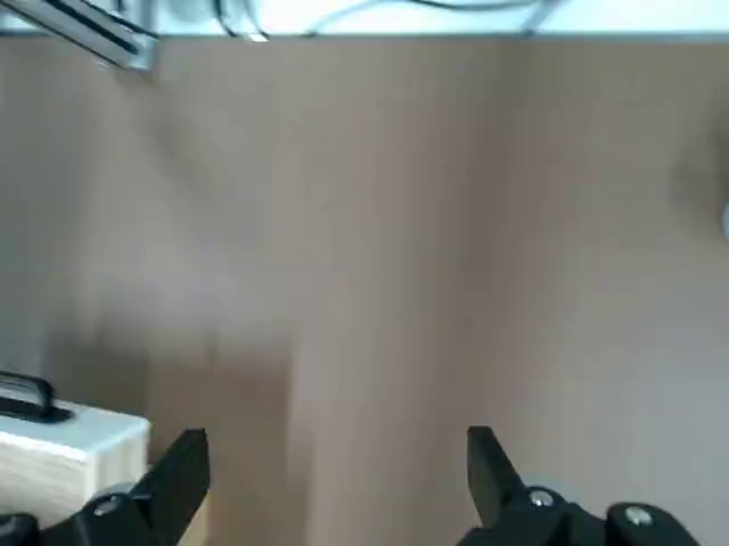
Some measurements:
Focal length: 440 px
Input: Quick check: fingertips to the black handle at pixel <41, 412>, along the approach axis, how far?
Output: 0.254 m
Input: The black handle at pixel <41, 412> left of the gripper? Return a boolean.
Output: true
